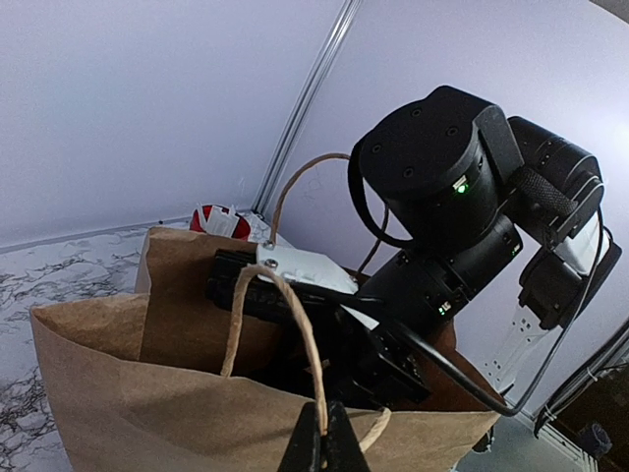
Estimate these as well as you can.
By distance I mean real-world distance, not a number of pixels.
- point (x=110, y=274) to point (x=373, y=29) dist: 84.0 centimetres
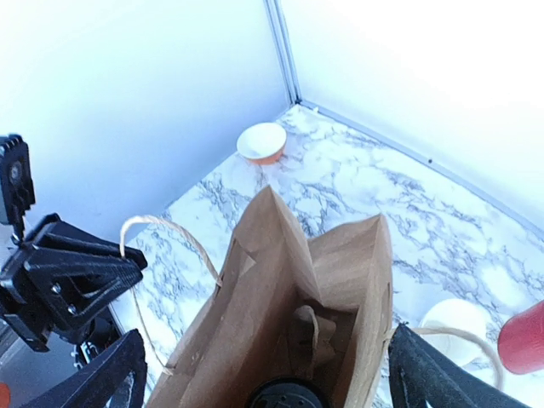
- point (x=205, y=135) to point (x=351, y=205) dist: 39.9 centimetres
